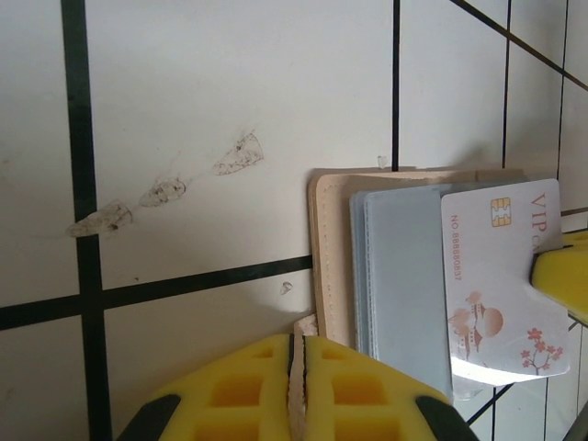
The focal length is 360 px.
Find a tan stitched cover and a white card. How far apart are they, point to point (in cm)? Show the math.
Tan stitched cover: at (332, 187), depth: about 10.9 cm
White card: at (507, 330), depth: about 15.4 cm
Difference in the image plane: about 9.8 cm
Depth difference = 15.4 - 10.9 = 4.5 cm
Distance = sqrt(difference in the image plane^2 + depth difference^2) = sqrt(9.8^2 + 4.5^2) = 10.8 cm
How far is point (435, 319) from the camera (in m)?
0.14
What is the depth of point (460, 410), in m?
0.18
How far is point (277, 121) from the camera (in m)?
0.10
